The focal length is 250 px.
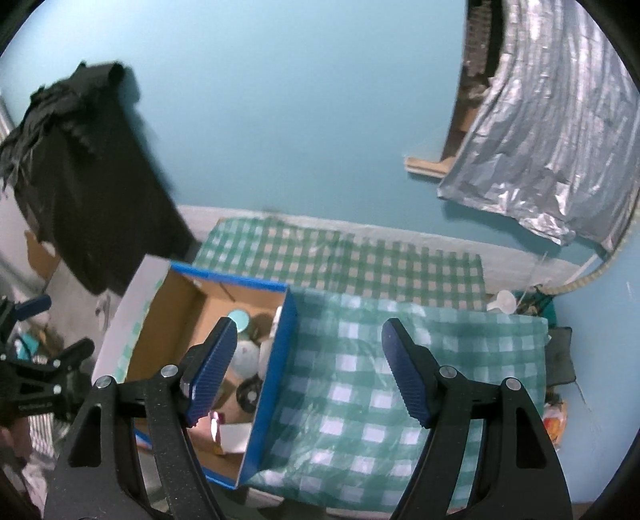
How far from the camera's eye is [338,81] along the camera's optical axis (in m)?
0.50

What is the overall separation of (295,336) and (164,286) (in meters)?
0.25

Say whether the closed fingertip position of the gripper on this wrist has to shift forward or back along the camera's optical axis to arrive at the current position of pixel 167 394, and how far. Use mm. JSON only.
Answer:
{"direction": "back", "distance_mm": 69}

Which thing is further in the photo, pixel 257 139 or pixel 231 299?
pixel 257 139

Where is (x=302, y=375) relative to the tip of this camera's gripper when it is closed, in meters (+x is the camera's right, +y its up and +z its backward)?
(-0.014, -0.158, -0.252)

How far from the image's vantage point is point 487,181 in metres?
0.55

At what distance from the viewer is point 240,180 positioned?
0.87 meters

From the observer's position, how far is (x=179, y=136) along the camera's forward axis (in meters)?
0.73

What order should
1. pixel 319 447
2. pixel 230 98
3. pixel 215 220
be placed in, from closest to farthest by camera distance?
pixel 319 447 → pixel 230 98 → pixel 215 220

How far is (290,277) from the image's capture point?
896 mm

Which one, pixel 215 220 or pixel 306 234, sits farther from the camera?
pixel 215 220

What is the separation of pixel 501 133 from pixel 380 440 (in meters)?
0.72

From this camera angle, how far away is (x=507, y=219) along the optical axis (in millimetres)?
678

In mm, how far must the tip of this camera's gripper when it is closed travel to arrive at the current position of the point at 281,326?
219

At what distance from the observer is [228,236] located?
1.01 m

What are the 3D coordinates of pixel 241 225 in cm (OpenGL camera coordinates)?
(-29.3, 14.3, -102.4)

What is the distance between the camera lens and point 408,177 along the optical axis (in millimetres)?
690

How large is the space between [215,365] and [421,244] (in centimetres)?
94.0

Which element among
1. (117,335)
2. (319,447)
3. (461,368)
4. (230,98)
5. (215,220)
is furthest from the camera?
(215,220)

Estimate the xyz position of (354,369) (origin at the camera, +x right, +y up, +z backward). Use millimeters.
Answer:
(74, -184, -379)

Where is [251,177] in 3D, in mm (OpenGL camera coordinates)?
(-212, 296, -848)

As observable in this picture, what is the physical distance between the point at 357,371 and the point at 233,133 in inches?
29.49

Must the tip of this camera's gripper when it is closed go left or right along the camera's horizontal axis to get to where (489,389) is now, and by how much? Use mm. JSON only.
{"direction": "right", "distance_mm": 64}

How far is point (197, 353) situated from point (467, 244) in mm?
1002

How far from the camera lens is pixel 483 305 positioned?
0.73m

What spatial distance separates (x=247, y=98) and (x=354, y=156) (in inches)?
14.32
